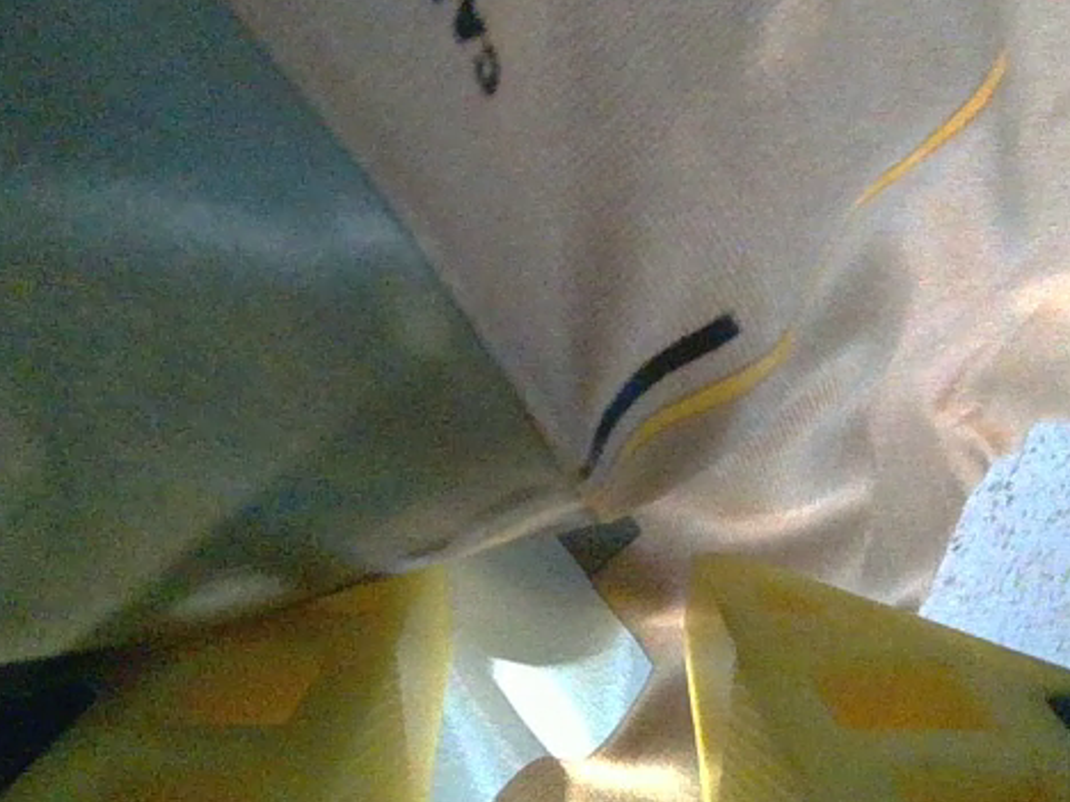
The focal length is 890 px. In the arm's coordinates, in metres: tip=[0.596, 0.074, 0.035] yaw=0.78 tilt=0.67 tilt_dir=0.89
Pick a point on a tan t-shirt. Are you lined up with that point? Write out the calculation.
Tan t-shirt: at (737, 67)
Going straight down, the gripper lands at: (547, 580)
Offset right in the picture ≈ 0.019 m
Offset up in the picture ≈ 0.053 m
Picture right, in the arm's axes = (cos(yaw), sin(yaw)) = (cos(0.78), sin(0.78)) = (0.711, 0.703)
Picture up, in the arm's axes = (-sin(yaw), cos(yaw)) = (-0.703, 0.711)
Move = offset right * picture right + offset up * picture up = 0.019 * (0.711, 0.703) + 0.053 * (-0.703, 0.711) = (-0.024, 0.051) m
New position = tip + move = (0.596, 0.074) + (-0.024, 0.051) = (0.572, 0.125) m
Length of the move = sqrt((-0.024)^2 + 0.051^2) = 0.056 m
Lined up (within 0.02 m)? 0.056 >= 0.02, so no
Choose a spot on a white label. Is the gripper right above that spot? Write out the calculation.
White label: at (549, 631)
Going straight down, the gripper lands at: (547, 580)
Offset right in the picture ≈ 0.000 m
Offset up in the picture ≈ -0.006 m
Picture right, in the arm's axes = (cos(yaw), sin(yaw)) = (cos(0.78), sin(0.78)) = (0.711, 0.703)
Picture up, in the arm's axes = (-sin(yaw), cos(yaw)) = (-0.703, 0.711)
Move = offset right * picture right + offset up * picture up = 0.000 * (0.711, 0.703) + (-0.006) * (-0.703, 0.711) = (0.004, -0.004) m
New position = tip + move = (0.596, 0.074) + (0.004, -0.004) = (0.600, 0.070) m
Length of the move = sqrt(0.004^2 + (-0.004)^2) = 0.006 m
Lined up (within 0.02 m)? 0.006 < 0.02, so yes
